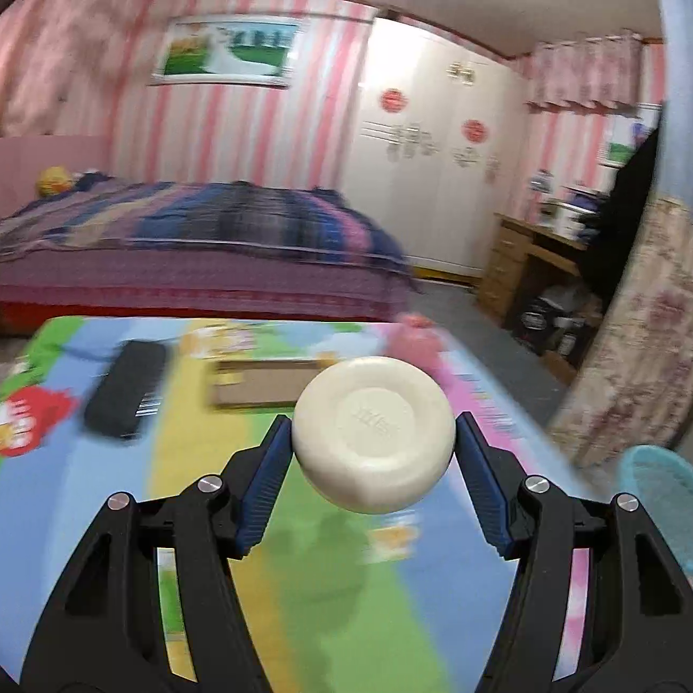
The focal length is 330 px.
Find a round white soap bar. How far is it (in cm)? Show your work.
Position in the image: (373, 424)
Edges: (292, 434), (454, 434)
Size in pixels = 454 - 292 = 162 px
Actual size ≈ 5.5 cm
Distance from the camera = focal length × actual size / size in pixels = 330 × 5.5 / 162 = 11.2 cm
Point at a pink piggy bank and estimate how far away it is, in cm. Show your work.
Position in the image: (415, 343)
Edges: (391, 329), (440, 352)
Size in pixels = √((440 - 391)² + (352 - 329)²) = 54 px
Actual size ≈ 7.1 cm
Distance from the camera = focal length × actual size / size in pixels = 330 × 7.1 / 54 = 43.4 cm
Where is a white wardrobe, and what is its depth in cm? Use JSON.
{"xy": [438, 121], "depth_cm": 218.9}
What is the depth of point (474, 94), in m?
2.119
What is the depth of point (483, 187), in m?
2.560
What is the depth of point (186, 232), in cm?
94.2
